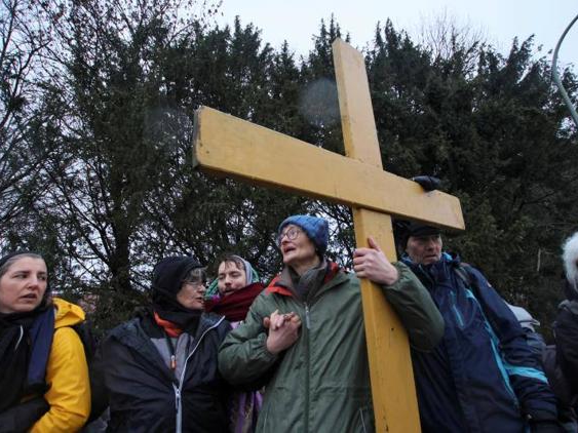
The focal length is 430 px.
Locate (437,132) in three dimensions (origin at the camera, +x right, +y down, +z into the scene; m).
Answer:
(2.89, -1.62, 8.36)

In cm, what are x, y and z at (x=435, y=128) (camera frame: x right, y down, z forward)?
(284, -170, 835)

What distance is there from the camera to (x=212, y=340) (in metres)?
2.08

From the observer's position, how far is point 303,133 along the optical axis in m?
8.22

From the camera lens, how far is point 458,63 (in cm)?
1018

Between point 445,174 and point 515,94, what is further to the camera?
point 515,94

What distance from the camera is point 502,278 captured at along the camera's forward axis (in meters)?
6.84

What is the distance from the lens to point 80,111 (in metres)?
7.50

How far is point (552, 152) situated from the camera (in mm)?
9054

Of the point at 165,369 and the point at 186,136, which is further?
the point at 186,136

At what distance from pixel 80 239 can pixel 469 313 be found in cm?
683

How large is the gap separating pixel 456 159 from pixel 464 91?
5.02 feet

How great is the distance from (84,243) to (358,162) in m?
6.76

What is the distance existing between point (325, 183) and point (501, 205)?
24.8ft

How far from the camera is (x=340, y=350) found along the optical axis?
1613mm

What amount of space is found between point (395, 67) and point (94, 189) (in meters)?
7.33

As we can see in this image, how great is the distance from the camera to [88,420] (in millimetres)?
1904

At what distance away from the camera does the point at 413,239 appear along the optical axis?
83.2 inches

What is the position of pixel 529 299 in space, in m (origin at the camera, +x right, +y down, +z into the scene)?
(4.20, 1.45, 7.54)

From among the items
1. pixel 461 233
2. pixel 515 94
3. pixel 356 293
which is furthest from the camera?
pixel 515 94

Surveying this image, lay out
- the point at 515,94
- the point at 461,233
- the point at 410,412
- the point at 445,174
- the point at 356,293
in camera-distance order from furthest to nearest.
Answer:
1. the point at 515,94
2. the point at 445,174
3. the point at 461,233
4. the point at 356,293
5. the point at 410,412

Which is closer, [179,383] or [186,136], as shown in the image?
[179,383]

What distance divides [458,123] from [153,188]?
5.83m
